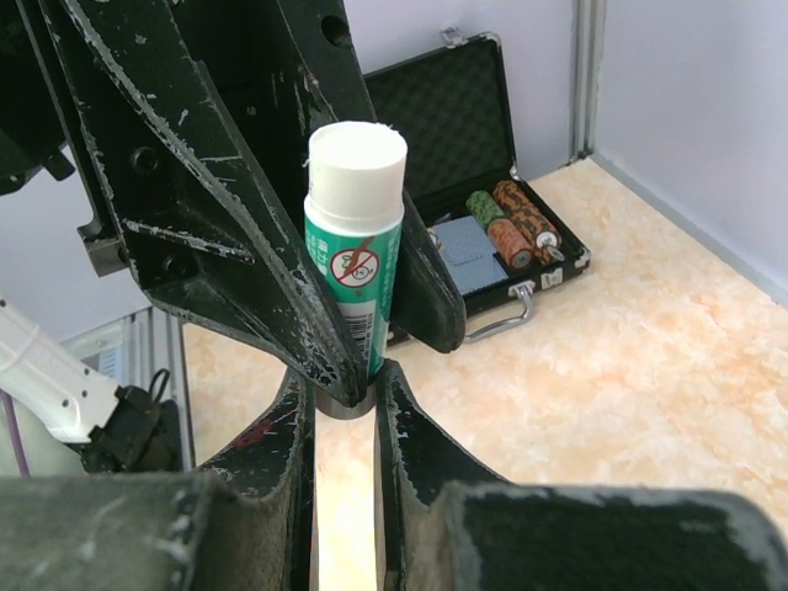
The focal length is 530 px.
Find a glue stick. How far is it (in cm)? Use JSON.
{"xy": [357, 150], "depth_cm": 9.3}
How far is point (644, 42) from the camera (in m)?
0.69
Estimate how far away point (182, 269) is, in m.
0.15
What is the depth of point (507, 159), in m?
0.81
